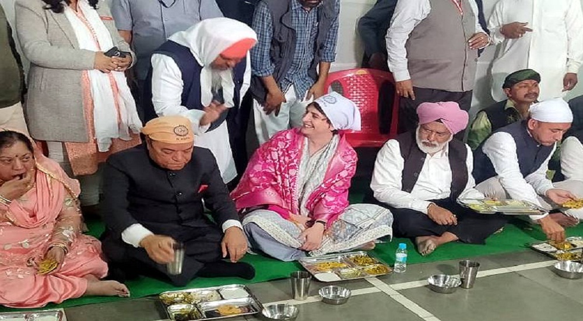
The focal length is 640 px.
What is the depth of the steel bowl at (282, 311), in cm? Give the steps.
Edges: (261, 312), (298, 312)
True size ≈ 15.9 cm
Size in the image = 298 − 261 = 37 px
Depth = focal length × true size / size in the image = 640 × 15.9 / 37 = 275.0 cm
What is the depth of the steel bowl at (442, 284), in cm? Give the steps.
Edges: (427, 281), (461, 283)
True size ≈ 16.5 cm
Size in the image = √((461 − 427)² + (283 − 281)²) = 34 px
Depth = focal length × true size / size in the image = 640 × 16.5 / 34 = 310.6 cm
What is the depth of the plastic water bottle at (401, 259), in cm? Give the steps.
Edges: (402, 242), (399, 272)
True size ≈ 15.7 cm
Size in the image = √((402 − 399)² + (272 − 242)²) = 30 px
Depth = focal length × true size / size in the image = 640 × 15.7 / 30 = 334.9 cm
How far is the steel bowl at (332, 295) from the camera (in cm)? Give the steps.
Edges: (318, 292), (350, 296)
True size ≈ 14.9 cm
Size in the image = √((350 − 318)² + (296 − 292)²) = 32 px
Depth = focal length × true size / size in the image = 640 × 14.9 / 32 = 298.0 cm
